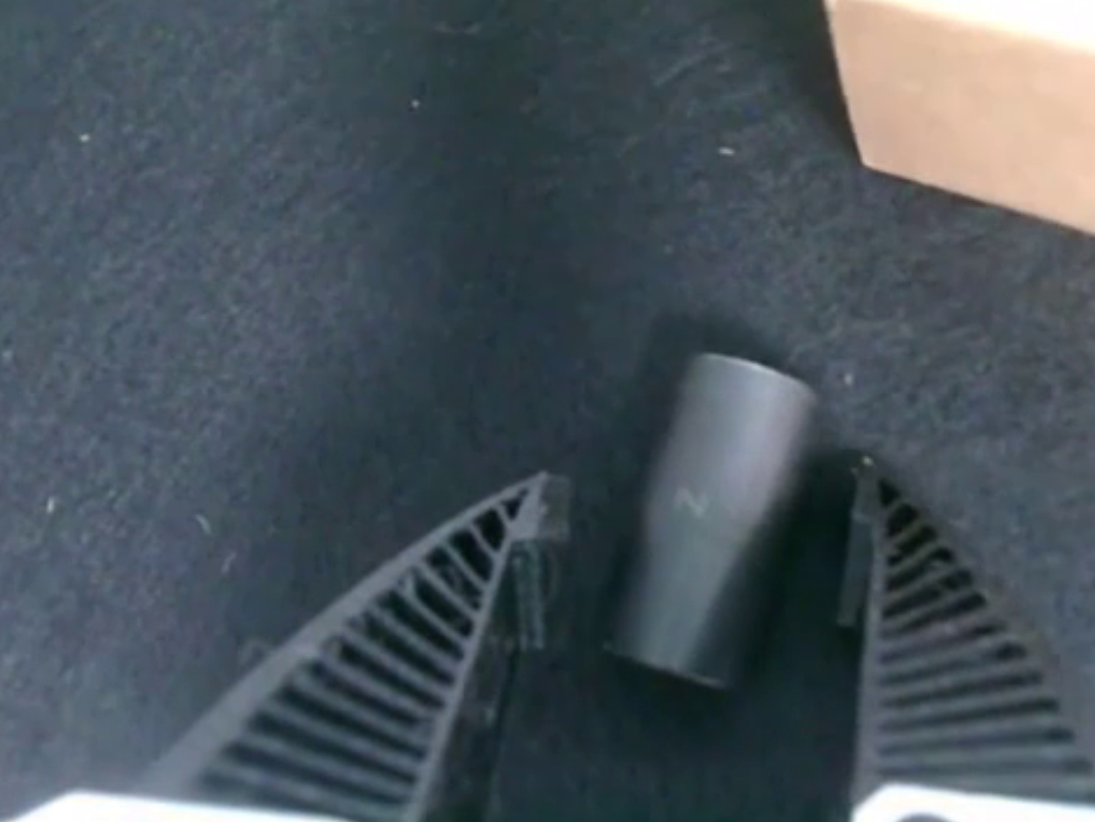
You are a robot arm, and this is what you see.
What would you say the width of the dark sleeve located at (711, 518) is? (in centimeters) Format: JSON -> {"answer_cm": 1.7}
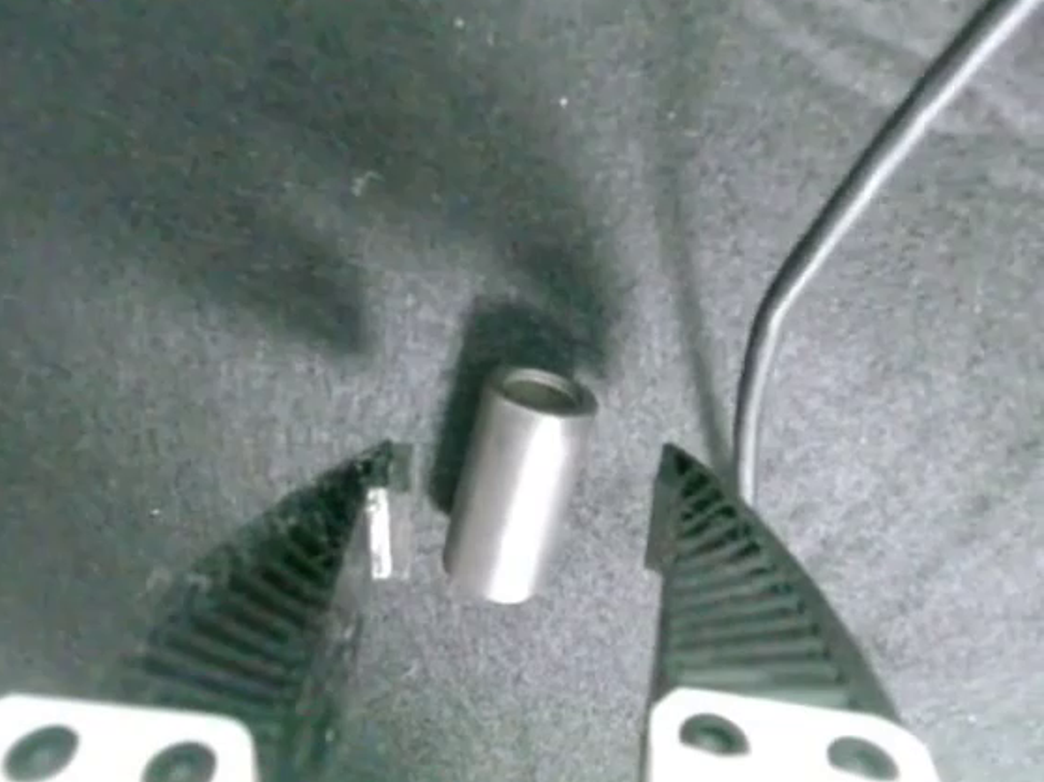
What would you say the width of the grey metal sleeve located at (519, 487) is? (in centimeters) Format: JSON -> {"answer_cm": 2.2}
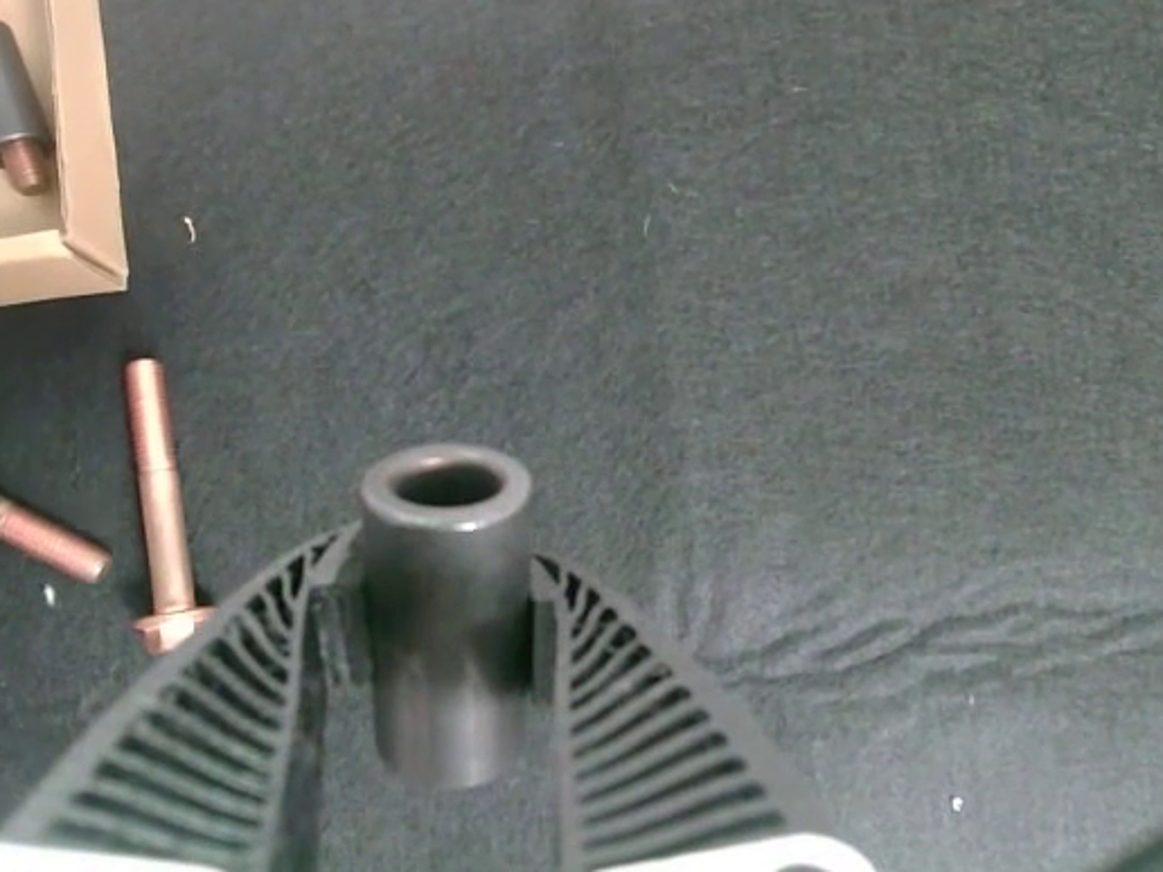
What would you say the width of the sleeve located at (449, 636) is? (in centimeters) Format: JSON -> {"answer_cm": 2.1}
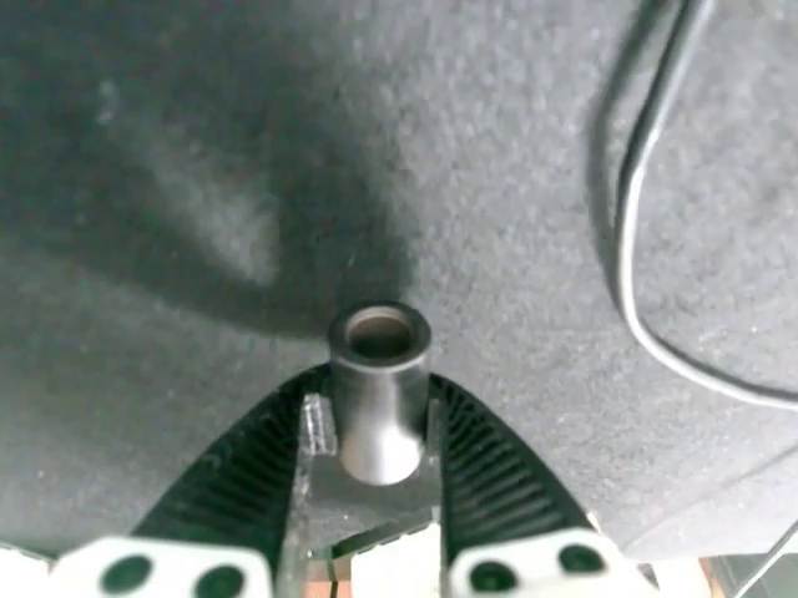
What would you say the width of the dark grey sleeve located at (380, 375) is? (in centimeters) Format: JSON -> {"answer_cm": 2.0}
